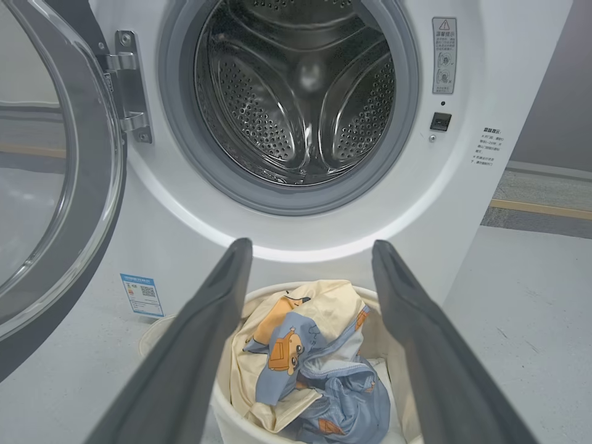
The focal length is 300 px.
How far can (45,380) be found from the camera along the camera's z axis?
57.6 cm

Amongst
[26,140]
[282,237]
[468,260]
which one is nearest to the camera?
[26,140]

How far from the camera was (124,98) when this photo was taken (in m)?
0.414

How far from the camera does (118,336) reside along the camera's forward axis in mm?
661

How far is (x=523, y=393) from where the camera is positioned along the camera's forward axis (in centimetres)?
56.8

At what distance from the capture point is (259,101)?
72.8cm

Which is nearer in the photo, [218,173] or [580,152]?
[218,173]

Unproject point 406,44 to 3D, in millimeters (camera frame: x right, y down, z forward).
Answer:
(124, -201, 328)

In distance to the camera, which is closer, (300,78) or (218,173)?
(218,173)

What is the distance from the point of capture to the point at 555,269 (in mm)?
917

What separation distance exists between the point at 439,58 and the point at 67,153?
1.364ft

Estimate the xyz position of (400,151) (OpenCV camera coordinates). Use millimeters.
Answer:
(141, -94, 398)

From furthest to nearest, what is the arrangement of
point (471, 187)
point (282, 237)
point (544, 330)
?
point (544, 330), point (282, 237), point (471, 187)

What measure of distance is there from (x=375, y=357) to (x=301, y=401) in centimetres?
25.3

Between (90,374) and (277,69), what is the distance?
0.725 m

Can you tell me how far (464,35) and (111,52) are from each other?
418 mm

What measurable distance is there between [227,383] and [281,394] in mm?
81

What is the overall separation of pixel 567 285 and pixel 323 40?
994 mm

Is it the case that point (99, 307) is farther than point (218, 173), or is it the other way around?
point (99, 307)

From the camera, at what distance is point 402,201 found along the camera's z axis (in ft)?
1.437

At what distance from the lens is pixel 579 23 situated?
957 millimetres

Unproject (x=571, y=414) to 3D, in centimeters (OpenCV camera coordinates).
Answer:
(53.8, 38.0, 53.4)

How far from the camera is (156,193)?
48.4 centimetres
